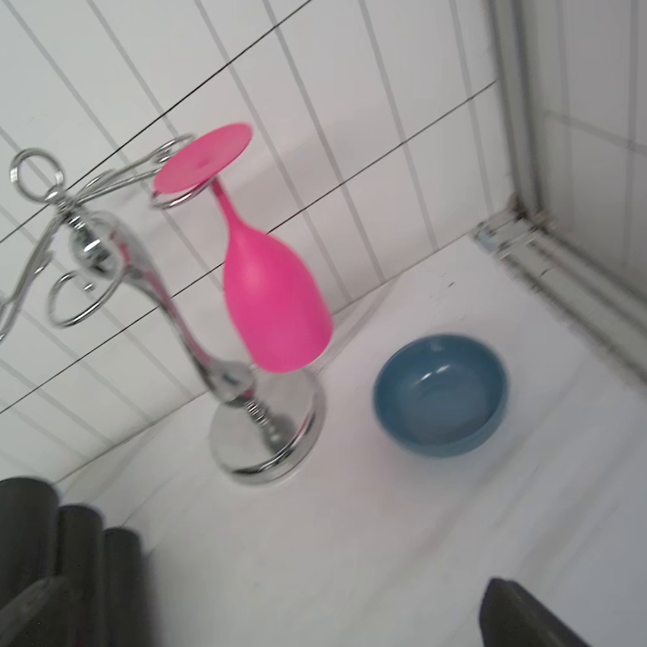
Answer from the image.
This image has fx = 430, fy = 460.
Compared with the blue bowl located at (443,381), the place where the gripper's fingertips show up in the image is lower.
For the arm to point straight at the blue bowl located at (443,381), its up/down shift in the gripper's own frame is 11.9 cm down.
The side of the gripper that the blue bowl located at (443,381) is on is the right.
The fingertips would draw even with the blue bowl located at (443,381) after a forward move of 30.9 cm.
